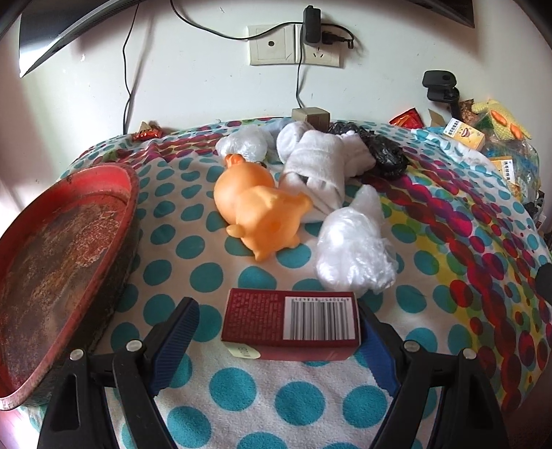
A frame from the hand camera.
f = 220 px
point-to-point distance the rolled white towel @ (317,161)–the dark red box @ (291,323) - 0.118m
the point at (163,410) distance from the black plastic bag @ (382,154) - 0.290m
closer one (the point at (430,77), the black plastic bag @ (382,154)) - the black plastic bag @ (382,154)
